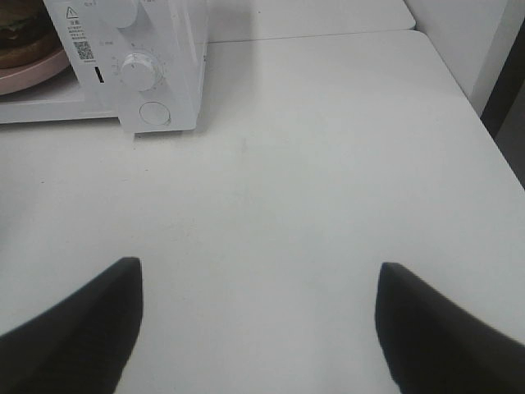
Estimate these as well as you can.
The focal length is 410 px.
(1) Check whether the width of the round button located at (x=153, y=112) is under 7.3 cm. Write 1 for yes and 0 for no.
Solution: 1
